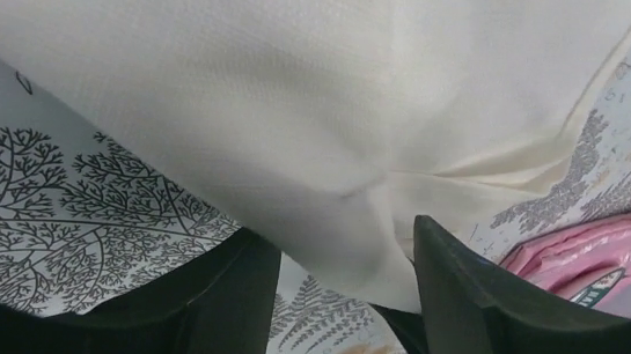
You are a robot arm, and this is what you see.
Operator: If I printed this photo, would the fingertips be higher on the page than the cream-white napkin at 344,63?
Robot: No.
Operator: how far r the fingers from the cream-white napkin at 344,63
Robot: It's 0.058 meters.
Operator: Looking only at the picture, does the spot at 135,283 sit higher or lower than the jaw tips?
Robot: In the picture, the spot at 135,283 appears lower than the jaw tips.
